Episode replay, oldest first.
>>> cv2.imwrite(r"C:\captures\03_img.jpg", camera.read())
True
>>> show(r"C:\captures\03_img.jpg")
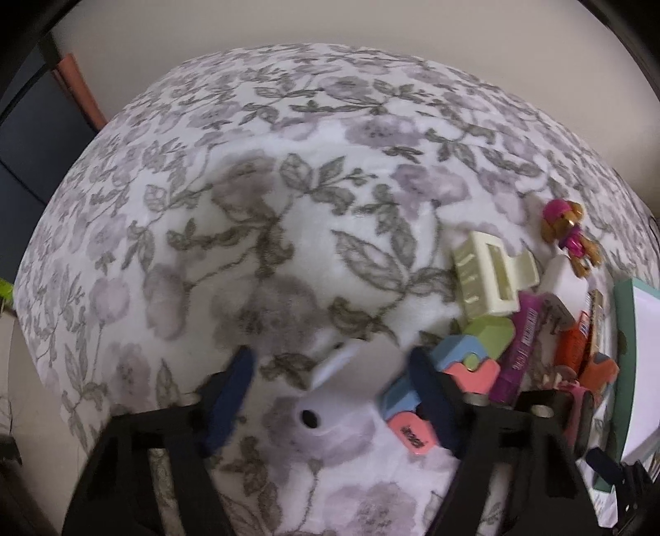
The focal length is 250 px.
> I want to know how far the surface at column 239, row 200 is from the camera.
That's 18.6 cm.
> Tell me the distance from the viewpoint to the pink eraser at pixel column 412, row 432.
Roughly 10.9 cm from the viewpoint.
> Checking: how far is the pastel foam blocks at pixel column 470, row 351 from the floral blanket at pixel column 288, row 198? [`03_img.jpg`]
~16.2 cm
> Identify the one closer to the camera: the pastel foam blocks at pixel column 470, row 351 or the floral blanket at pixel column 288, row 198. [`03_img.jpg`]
The nearer one is the pastel foam blocks.
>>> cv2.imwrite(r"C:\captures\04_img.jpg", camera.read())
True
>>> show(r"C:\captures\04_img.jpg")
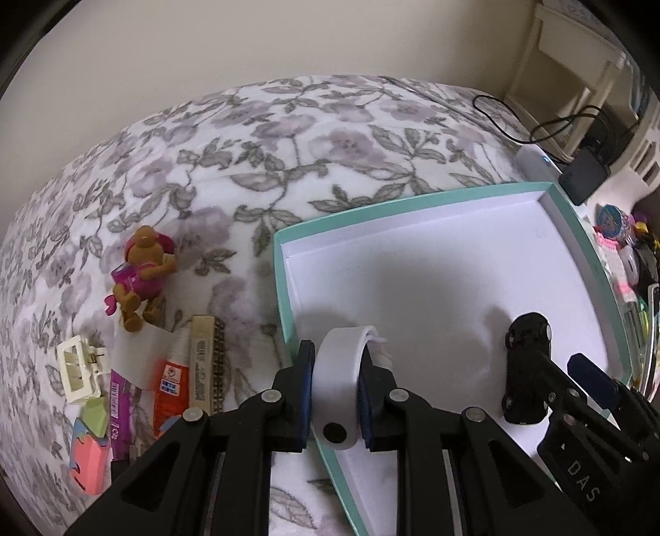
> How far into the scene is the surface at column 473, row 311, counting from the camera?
The surface at column 473, row 311 sits about 15.6 cm away.
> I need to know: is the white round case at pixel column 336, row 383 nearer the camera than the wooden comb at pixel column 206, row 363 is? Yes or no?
Yes
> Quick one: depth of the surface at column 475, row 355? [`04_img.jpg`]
The camera is 14.4 cm from the surface at column 475, row 355.
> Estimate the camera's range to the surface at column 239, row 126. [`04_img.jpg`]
It's 23.9 cm away.
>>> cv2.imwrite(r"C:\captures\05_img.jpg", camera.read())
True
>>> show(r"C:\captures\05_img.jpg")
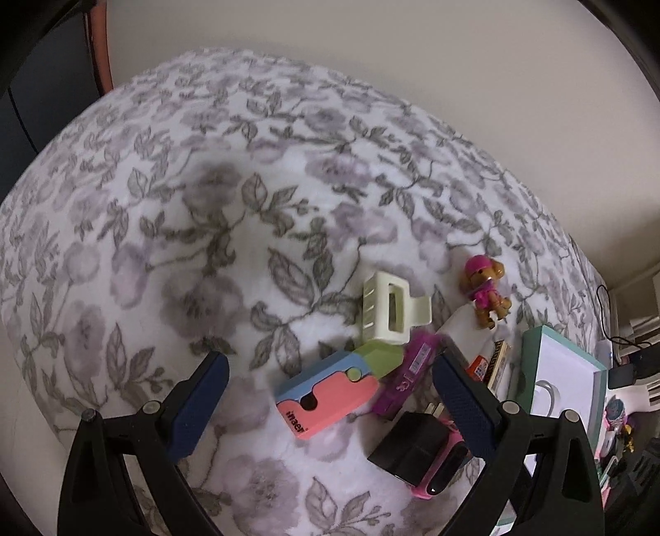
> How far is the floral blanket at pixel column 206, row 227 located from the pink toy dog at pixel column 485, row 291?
~25.3 cm
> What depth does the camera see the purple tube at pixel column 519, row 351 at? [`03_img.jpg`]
It's roughly 12.8 cm from the lens.
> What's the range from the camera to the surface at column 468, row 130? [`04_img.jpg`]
Estimated at 24.6 cm.
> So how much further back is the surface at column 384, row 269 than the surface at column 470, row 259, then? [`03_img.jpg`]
by 2.4 cm
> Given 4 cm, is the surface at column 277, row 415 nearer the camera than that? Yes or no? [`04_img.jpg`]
No
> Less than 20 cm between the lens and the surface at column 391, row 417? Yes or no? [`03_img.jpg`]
Yes
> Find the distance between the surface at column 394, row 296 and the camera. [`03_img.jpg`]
Approximately 15.5 cm.
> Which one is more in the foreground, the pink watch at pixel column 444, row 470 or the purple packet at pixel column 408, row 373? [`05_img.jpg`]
The pink watch is closest.
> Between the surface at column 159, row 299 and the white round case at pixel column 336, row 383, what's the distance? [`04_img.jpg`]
My estimate is 13.1 cm.
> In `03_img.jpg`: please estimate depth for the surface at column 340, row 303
15.5 cm, roughly.
